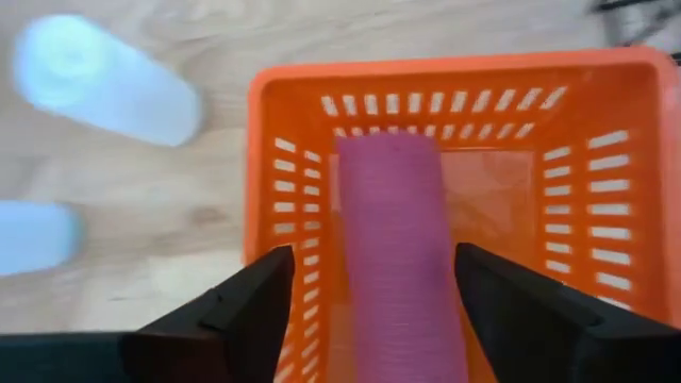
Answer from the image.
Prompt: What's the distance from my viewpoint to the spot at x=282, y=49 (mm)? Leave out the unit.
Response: 176

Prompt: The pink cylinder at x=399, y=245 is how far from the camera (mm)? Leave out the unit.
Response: 131

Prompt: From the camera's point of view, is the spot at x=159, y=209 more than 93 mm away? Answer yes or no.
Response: Yes

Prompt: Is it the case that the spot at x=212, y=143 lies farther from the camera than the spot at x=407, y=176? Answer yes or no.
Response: Yes

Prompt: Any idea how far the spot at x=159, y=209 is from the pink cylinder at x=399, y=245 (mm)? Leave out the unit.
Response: 136

